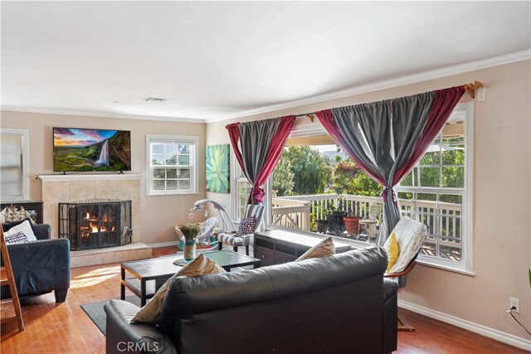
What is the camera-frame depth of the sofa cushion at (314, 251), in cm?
265.0
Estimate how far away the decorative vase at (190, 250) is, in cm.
421.1
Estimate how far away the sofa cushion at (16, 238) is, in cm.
418.8
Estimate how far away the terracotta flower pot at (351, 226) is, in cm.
553.5
